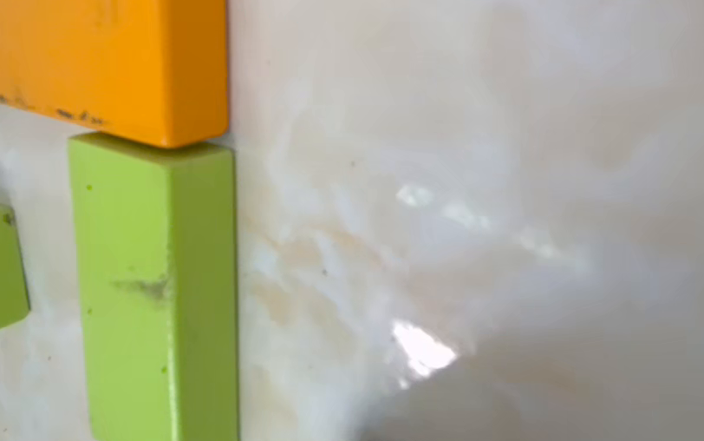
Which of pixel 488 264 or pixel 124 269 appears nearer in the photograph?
pixel 488 264

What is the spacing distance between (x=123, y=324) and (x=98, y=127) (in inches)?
1.30

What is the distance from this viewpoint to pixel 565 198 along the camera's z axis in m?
0.070

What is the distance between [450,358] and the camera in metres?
0.086

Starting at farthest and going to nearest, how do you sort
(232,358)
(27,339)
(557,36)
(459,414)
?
(27,339)
(232,358)
(459,414)
(557,36)

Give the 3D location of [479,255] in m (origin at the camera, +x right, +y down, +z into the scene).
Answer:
(0.017, 0.004, 0.079)

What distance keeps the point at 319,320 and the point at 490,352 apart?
0.100 ft

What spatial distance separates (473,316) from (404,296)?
0.037 ft

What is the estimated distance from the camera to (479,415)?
3.35 inches

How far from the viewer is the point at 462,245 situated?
8.0 centimetres

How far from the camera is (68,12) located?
9.8 cm

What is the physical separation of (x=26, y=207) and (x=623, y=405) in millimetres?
146

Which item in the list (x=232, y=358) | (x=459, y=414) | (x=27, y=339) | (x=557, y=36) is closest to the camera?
(x=557, y=36)

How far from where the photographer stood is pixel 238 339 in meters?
0.113

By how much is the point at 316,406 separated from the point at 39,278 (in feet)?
0.312

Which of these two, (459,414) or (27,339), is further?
(27,339)

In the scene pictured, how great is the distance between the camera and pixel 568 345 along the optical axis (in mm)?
75

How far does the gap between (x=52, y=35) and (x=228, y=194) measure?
0.137ft

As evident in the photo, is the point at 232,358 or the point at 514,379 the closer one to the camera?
the point at 514,379

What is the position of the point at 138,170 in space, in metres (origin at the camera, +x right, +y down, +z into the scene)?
(-0.034, -0.008, 0.094)

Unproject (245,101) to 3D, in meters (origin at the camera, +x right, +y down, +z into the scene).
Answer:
(-0.018, -0.019, 0.098)

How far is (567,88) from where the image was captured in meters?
0.067

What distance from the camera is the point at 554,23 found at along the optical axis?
6.6 cm
